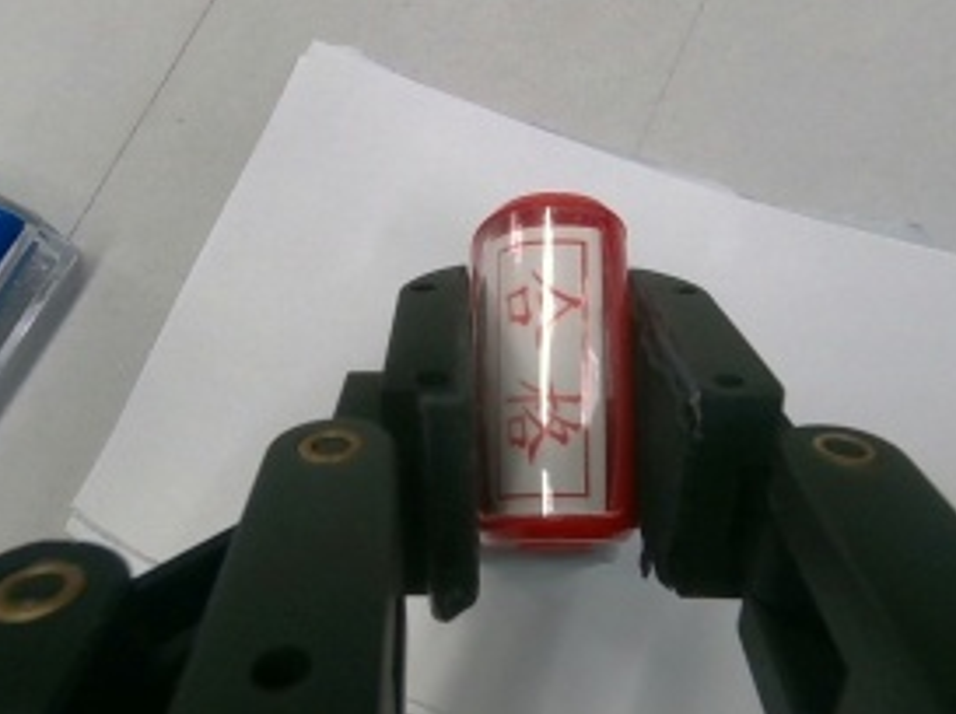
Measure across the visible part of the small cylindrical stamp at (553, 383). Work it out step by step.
Real size ≈ 4.7 cm
Edges: (547, 193), (559, 543)
Size in the image = sqrt((559 - 547)^2 + (543 - 193)^2) = 350 px
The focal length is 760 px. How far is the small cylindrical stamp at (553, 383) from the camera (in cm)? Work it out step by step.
Depth = focal length * real size / size in the image = 760 * 4.7 / 350 = 10.2 cm
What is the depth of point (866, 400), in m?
0.13
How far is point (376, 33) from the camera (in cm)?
15.2
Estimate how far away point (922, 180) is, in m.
0.14
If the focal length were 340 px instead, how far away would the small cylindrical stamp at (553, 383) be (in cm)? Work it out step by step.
Depth = focal length * real size / size in the image = 340 * 4.7 / 350 = 4.6 cm
